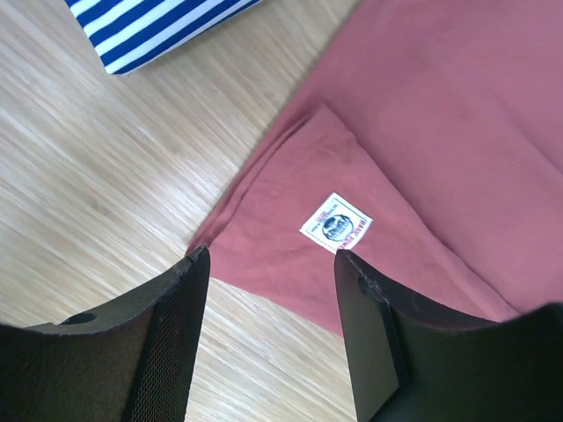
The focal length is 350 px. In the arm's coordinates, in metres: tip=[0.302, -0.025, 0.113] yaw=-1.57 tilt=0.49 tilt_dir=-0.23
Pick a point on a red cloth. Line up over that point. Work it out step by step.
Red cloth: pixel (425, 119)
Where the gripper would land: (258, 182)
Offset right in the image ≈ 0.115 m
Offset up in the image ≈ 0.043 m
Image right, in the arm's axes = (cos(yaw), sin(yaw)) = (cos(-1.57), sin(-1.57)) = (0.001, -1.000)
Image up, in the arm's axes = (-sin(yaw), cos(yaw)) = (1.000, 0.001)
Move = offset right · image right + offset up · image up = 0.115 · (0.001, -1.000) + 0.043 · (1.000, 0.001) = (0.043, -0.115) m
Target = tip + move = (0.302, -0.025) + (0.043, -0.115) = (0.345, -0.140) m
Length of the move = √(0.043² + (-0.115)²) = 0.123 m
Already lined up (within 0.02 m)? 0.123 ≥ 0.02, so no
